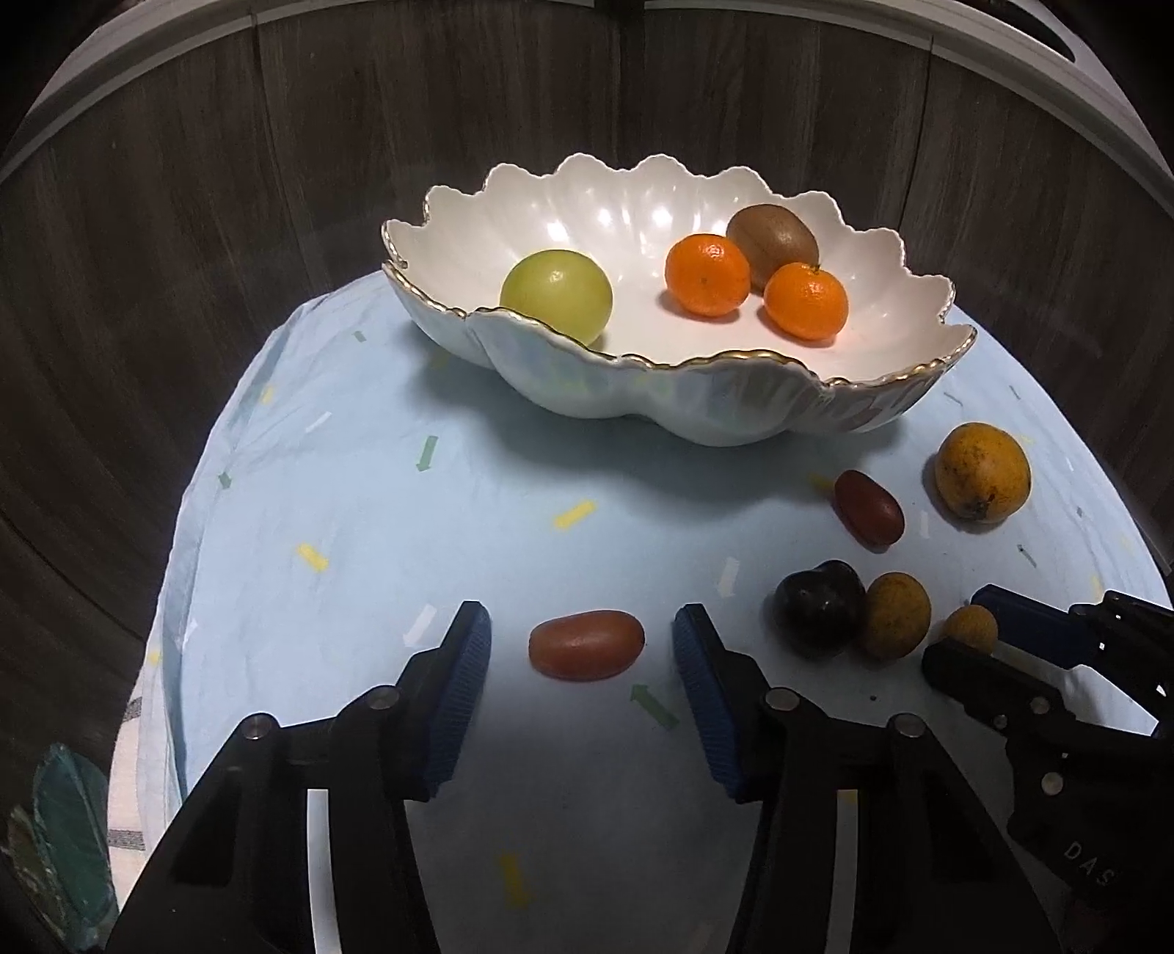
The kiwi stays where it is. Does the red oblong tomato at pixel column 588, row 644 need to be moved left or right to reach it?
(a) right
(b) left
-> a
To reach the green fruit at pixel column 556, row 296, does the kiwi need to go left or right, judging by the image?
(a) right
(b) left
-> b
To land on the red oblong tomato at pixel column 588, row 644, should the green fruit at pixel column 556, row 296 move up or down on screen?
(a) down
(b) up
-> a
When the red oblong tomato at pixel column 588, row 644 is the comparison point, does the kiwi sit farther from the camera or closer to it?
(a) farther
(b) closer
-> a
